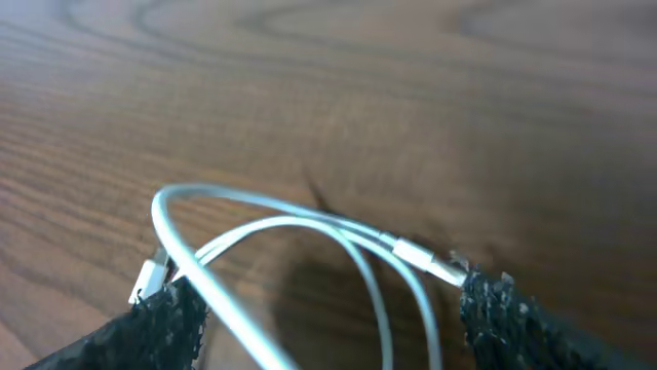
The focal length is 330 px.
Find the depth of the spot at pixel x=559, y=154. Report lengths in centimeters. ~14.1 cm
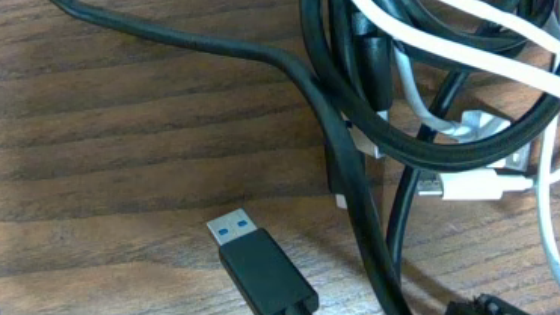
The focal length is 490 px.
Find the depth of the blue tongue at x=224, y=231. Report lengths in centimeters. ~14.0 cm
